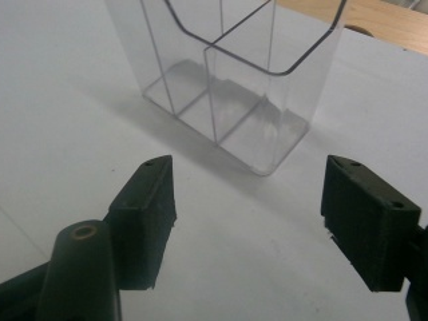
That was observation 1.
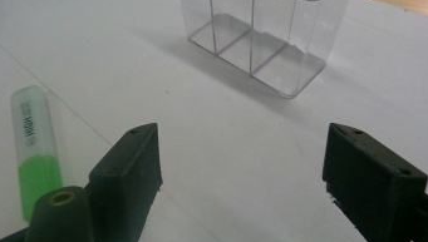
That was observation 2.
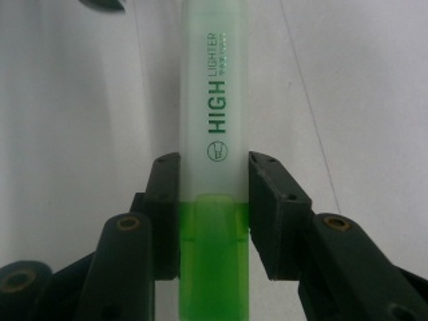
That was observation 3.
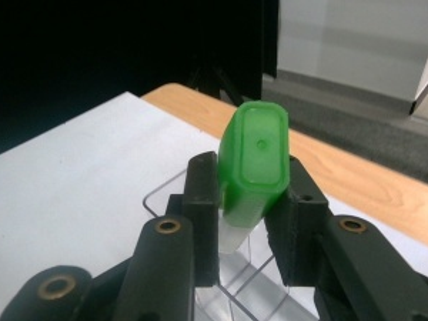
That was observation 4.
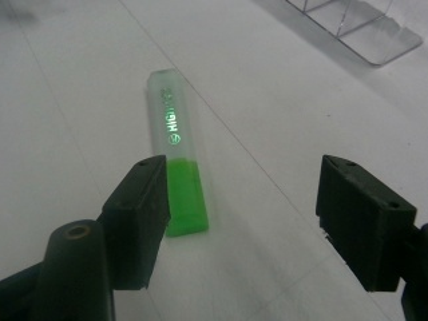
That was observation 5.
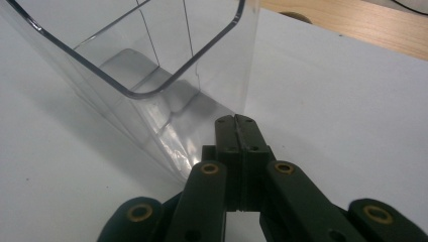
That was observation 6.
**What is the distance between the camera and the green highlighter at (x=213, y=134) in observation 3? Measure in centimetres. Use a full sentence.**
The image puts the green highlighter at (x=213, y=134) in observation 3 at a depth of 8.5 cm.

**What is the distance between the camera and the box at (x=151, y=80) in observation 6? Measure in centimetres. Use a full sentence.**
The box at (x=151, y=80) in observation 6 lies at roughly 17.5 cm from the camera.

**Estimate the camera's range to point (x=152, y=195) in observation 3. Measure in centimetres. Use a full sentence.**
The camera sees point (x=152, y=195) in observation 3 at a depth of 7.3 cm.

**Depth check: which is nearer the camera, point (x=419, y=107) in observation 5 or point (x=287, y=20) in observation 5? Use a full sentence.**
Comparing point (x=419, y=107) in observation 5 and point (x=287, y=20) in observation 5, the smaller distance from the camera belongs to point (x=419, y=107) in observation 5.

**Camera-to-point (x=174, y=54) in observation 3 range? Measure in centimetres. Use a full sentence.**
Point (x=174, y=54) in observation 3 has a depth from the camera of 17.2 cm.

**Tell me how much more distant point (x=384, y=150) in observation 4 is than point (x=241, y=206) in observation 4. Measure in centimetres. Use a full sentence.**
Relative to the camera, point (x=384, y=150) in observation 4 is deeper than point (x=241, y=206) in observation 4 by 119.8 cm.

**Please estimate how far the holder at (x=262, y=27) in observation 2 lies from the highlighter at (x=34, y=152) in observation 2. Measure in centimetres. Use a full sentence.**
The vector from the holder at (x=262, y=27) in observation 2 to the highlighter at (x=34, y=152) in observation 2 has a length of 18.3 cm.

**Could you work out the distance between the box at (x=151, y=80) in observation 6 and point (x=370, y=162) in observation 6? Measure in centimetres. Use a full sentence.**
The distance of the box at (x=151, y=80) in observation 6 from point (x=370, y=162) in observation 6 is about 16.2 cm.

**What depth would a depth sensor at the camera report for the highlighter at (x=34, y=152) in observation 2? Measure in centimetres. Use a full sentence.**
The camera sees the highlighter at (x=34, y=152) in observation 2 at a depth of 19.2 cm.

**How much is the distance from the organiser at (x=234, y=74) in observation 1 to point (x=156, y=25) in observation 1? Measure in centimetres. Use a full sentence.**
A string stretched from the organiser at (x=234, y=74) in observation 1 to point (x=156, y=25) in observation 1 would measure 5.2 cm.

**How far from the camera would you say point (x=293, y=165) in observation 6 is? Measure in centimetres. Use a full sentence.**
Point (x=293, y=165) in observation 6 is at a depth of 7.2 cm.

